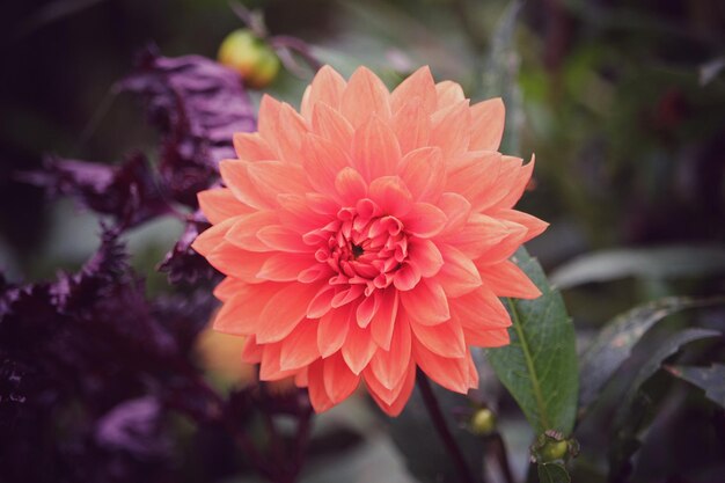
How far back from the lens is the layered petal rosette at column 371, row 238 in millimeters? Return JSON. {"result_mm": 302}
How far back from the lens is the flower petal at column 375, row 149 in millimeters? Return JSON. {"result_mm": 297}
How far back from the lens is the surface at column 85, row 185 in millimeters? Return JSON. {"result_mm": 367}
How far back from the lens is the coral-colored petal at column 394, row 356 in millimeters? Return JSON. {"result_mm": 296}
How far back from the lens is the flower center at column 363, row 247 in millimeters? Return JSON. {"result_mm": 305}
How far back from the lens is the surface at column 400, row 146 in millimeters? Return JSON. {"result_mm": 299}
I'd like the distance from the camera to the surface at column 348, row 199. (Unit: millimeters) Return JSON. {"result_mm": 305}
How far does the camera sit from the surface at column 548, row 385 in millimeters? Return JSON. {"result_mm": 334}
